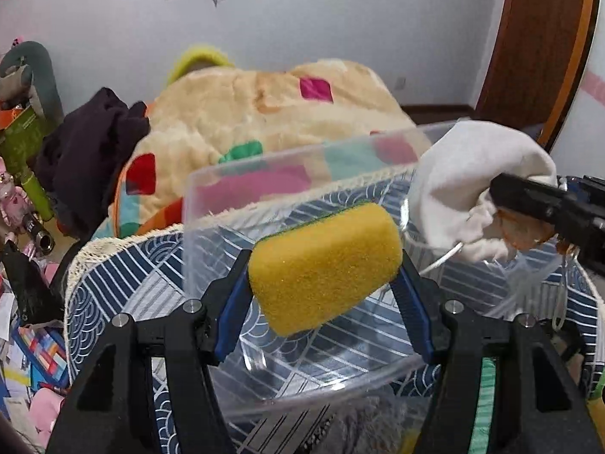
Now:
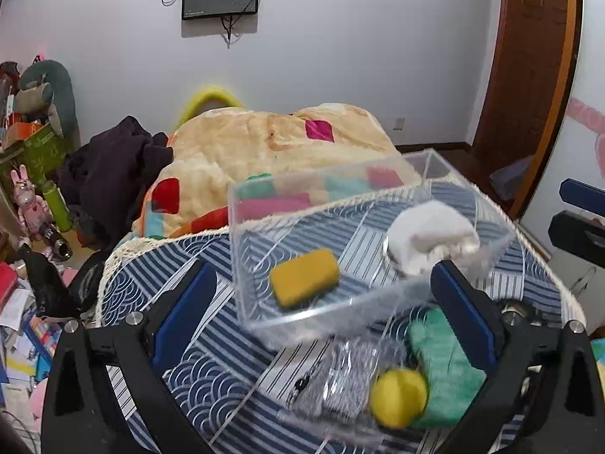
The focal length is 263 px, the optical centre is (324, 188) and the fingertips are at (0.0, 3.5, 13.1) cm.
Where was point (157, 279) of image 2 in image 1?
[117, 298]
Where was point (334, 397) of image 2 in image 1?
out of view
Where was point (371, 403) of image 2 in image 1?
out of view
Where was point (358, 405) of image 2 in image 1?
out of view
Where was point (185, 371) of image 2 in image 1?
[159, 421]
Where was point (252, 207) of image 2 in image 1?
[232, 191]
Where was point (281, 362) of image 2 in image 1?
[272, 420]
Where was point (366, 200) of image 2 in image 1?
[378, 181]
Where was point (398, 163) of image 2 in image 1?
[414, 136]
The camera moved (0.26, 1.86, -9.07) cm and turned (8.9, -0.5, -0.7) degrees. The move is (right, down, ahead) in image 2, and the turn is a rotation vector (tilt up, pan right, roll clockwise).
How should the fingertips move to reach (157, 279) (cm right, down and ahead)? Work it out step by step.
In image 1: (117, 298)
Lens distortion: too large to triangulate
Depth ≈ 24.4 cm
Right of the camera ≈ -19.1 cm
Down from the camera ≈ 10.3 cm
From the fingertips = (right, down, depth) − fingertips = (-19.1, 10.3, 24.4) − (0.0, 3.5, 13.1) = (-19.1, 6.8, 11.3) cm
Between the fingers? no
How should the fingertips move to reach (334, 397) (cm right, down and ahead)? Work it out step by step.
In image 1: out of view, so can't triangulate
Depth ≈ 13.4 cm
Right of the camera ≈ 0.7 cm
Down from the camera ≈ 13.9 cm
From the fingertips = (right, down, depth) − fingertips = (0.7, 13.9, 13.4) − (0.0, 3.5, 13.1) = (0.7, 10.4, 0.3) cm
Between the fingers? no
